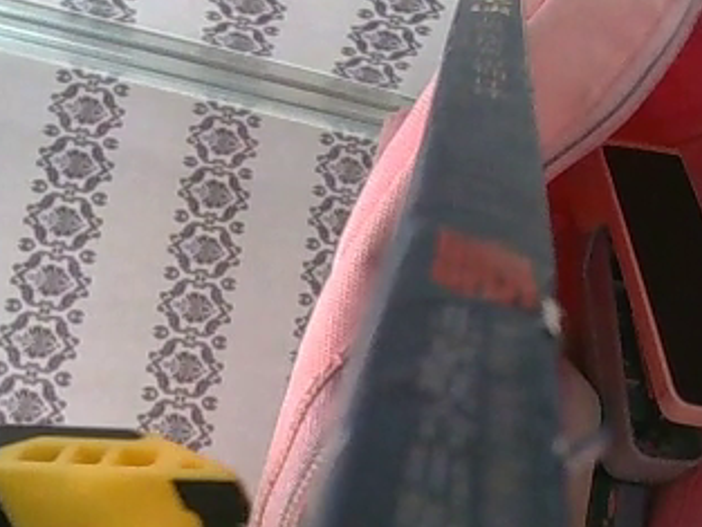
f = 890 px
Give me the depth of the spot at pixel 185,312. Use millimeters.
841 mm
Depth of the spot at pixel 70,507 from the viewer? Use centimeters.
20.3 cm
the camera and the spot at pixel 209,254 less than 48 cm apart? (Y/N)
N
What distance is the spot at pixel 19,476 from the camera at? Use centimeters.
20.1 cm
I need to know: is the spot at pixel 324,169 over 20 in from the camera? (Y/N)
Y
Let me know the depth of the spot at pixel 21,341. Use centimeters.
79.1 cm
